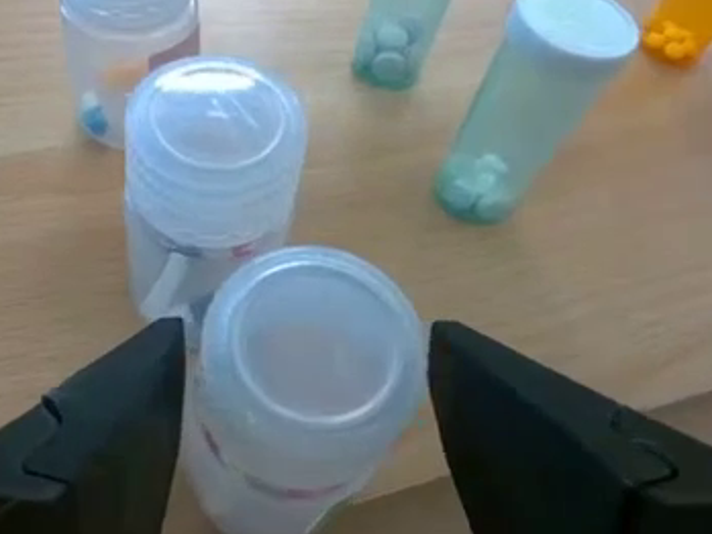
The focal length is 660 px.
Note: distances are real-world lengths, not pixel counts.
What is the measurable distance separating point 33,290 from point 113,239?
23 mm

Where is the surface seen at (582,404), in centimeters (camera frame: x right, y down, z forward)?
(2.6, 1.6, 8.1)

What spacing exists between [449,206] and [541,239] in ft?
0.084

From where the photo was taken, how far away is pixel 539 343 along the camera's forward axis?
0.548ft

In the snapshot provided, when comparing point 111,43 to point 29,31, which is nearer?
point 111,43

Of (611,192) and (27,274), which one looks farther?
(611,192)

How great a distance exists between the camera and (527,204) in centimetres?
19.2

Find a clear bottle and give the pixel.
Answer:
(296, 374)

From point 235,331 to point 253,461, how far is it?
0.82 inches

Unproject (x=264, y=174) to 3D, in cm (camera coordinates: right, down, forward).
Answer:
(-1.6, -1.6, 11.2)

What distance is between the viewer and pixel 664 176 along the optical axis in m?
0.210

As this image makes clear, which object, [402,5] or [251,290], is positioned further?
[402,5]

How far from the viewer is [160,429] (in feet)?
0.274

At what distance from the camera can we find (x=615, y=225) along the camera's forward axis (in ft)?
0.636

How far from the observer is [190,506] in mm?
137

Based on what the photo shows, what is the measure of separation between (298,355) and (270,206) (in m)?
0.030

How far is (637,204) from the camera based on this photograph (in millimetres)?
200

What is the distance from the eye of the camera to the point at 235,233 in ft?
0.379
